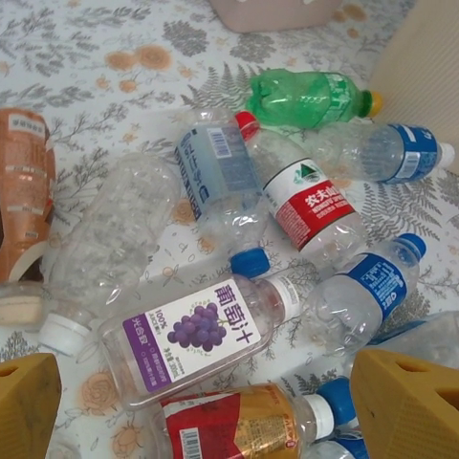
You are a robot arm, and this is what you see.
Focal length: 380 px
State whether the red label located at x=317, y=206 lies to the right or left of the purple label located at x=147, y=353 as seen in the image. Right
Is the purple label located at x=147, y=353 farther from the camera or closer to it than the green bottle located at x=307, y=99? Closer
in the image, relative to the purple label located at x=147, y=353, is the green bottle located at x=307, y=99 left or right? Right
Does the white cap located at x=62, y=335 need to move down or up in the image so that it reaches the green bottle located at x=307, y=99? Up
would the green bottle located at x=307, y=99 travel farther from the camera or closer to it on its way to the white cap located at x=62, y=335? Closer
